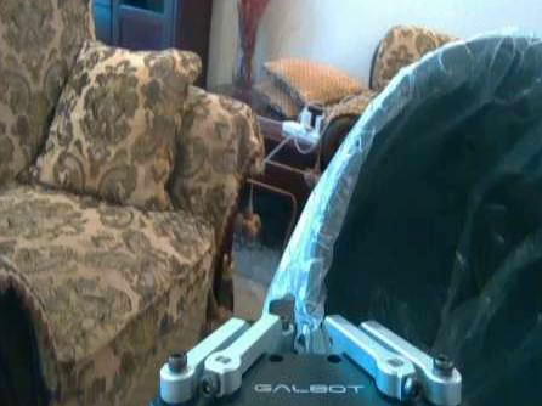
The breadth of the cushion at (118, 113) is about 15 inches.
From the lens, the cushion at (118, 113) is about 44 inches away.
